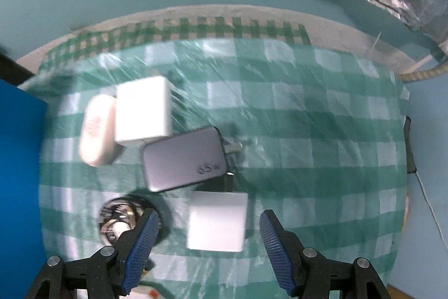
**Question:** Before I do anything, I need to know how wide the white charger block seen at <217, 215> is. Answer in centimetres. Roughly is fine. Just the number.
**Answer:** 5

